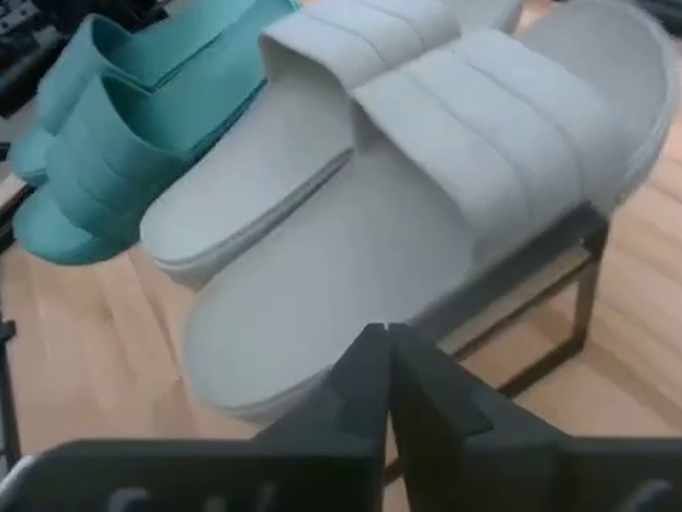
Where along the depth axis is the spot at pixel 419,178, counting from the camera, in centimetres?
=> Around 21 centimetres
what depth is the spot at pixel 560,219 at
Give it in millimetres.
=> Around 168 millimetres
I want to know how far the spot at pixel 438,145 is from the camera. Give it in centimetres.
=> Around 17 centimetres
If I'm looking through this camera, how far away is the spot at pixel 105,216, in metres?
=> Around 0.30 metres
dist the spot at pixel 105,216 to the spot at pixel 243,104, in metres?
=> Around 0.11 metres
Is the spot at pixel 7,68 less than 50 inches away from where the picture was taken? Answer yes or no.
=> Yes
